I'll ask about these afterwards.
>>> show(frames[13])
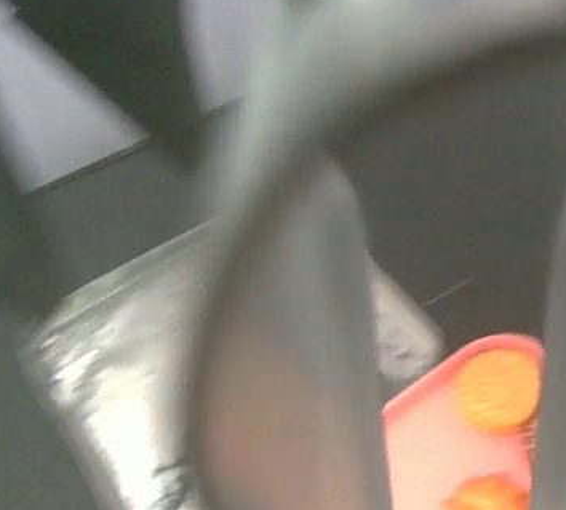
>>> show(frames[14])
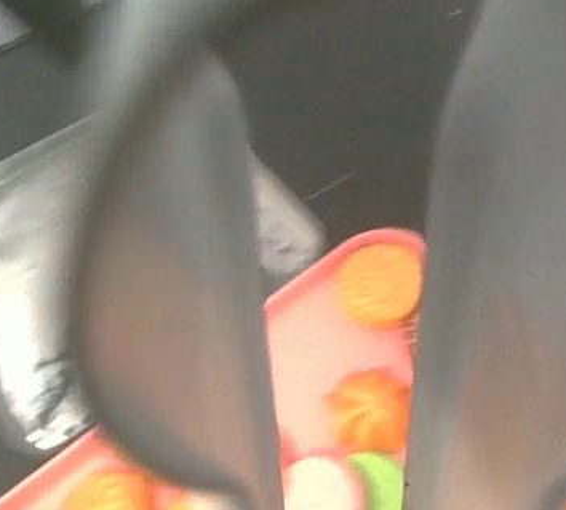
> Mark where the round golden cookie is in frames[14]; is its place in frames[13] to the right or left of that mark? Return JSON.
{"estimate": "right"}
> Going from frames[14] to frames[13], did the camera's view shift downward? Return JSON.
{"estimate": "no"}
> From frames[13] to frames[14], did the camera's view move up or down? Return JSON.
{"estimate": "down"}
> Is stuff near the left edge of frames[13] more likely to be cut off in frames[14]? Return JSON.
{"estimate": "yes"}
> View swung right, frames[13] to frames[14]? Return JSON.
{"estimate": "yes"}
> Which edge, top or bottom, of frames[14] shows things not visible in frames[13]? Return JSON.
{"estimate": "bottom"}
